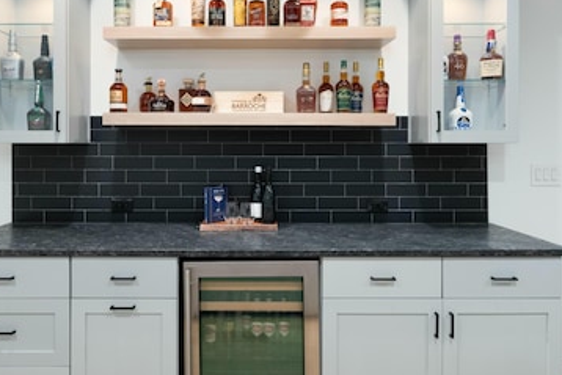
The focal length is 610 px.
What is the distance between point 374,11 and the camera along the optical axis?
125 inches

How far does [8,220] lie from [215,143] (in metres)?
1.22

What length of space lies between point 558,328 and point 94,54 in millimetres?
2597

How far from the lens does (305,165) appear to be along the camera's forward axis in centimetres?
328

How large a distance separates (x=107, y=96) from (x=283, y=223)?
117 cm

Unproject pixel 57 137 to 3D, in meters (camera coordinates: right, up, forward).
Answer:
(-1.08, 0.24, 2.91)

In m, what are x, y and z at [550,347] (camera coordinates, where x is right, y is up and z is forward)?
(1.10, -0.66, 2.54)

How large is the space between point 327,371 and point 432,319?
1.59ft

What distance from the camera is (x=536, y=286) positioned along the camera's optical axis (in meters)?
2.55

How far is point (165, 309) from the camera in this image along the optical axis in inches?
98.1

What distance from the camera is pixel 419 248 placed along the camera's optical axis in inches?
99.7

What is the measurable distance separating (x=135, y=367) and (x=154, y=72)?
1565 mm

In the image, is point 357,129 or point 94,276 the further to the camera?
point 357,129

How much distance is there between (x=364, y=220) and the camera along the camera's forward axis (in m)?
3.30

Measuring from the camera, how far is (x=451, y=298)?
2.54 meters

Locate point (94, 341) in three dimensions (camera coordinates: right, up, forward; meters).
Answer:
(-0.77, -0.64, 2.48)

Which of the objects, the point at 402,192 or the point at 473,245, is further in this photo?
the point at 402,192

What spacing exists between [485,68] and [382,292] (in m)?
1.27

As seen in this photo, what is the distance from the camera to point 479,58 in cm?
308

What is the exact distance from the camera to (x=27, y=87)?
2.96 metres

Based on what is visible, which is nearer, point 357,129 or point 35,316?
point 35,316
